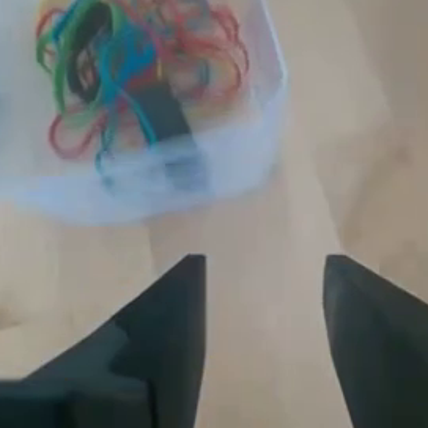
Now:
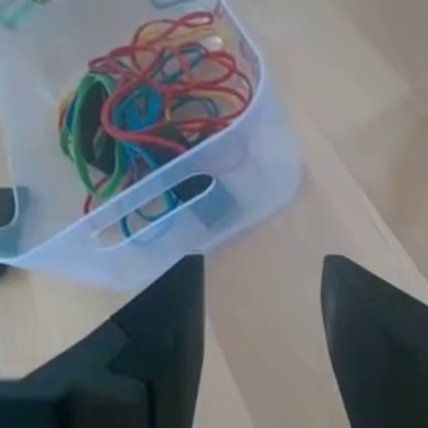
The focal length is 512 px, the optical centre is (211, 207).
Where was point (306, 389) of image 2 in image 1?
[231, 360]
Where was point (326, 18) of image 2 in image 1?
[336, 15]
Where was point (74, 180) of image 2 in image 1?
[46, 95]
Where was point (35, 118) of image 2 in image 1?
[10, 10]
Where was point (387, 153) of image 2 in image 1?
[355, 170]
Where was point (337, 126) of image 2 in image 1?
[318, 129]
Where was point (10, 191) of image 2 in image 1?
out of view
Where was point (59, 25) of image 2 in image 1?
out of view
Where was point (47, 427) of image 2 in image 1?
on the gripper
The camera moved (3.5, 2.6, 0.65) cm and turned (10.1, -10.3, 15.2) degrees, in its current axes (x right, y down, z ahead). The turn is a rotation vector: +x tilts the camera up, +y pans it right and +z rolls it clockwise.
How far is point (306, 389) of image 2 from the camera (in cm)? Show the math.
Match in image 1: (231, 360)
Lens distortion: small
Corrected for the turn = (231, 360) rotated by (-10.1, 10.3, -15.2) degrees = (386, 446)
Shift in x = 386 - 306 = 80 px
Pixels from centre = 386 - 211 = 175 px
Depth = (focal length × move right - pixels from centre × move ahead) / shift = (512 × 3.5 - 175 × 0.65) / 80 = (1792 - 113.75) / 80 = 1678.25 / 80 = 21.0 cm
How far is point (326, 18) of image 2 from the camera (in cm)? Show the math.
Match in image 1: (336, 15)
Lens distortion: small
Corrected for the turn = (336, 15) rotated by (-10.1, 10.3, -15.2) degrees = (384, 67)
Shift in x = 384 - 326 = 58 px
Pixels from centre = 384 - 211 = 173 px
Depth = (focal length × move right - pixels from centre × move ahead) / shift = (512 × 3.5 - 173 × 0.65) / 58 = (1792 - 112.45) / 58 = 1679.55 / 58 = 29.0 cm
